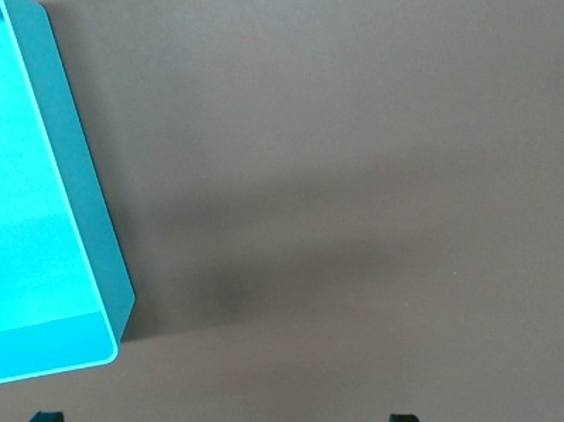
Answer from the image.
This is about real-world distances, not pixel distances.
> I'd like to know the distance between the spot at column 342, row 251 and the spot at column 163, row 352. Roughly is fine.
218 mm
> I need to know which is nearer the camera, the spot at column 163, row 352 or the spot at column 342, row 19.
the spot at column 342, row 19
> What depth would a depth sensor at the camera report for the spot at column 232, row 194? Roughly is fine.
530 mm
> I'd like to know the distance between the spot at column 293, row 330 and the spot at column 342, row 19. Roughly is fine.
310 mm
> How far off is the spot at column 293, row 330 from whoever took this picture? Roughly is fine.
571 mm
> camera to the spot at column 372, row 27 distance pls
Roughly is fine.
491 mm
> Report the depth value at the spot at column 540, row 287. Roughly is fine.
562 mm
> What's the depth of the spot at column 342, row 251 in this frame? Roughly is fine.
548 mm
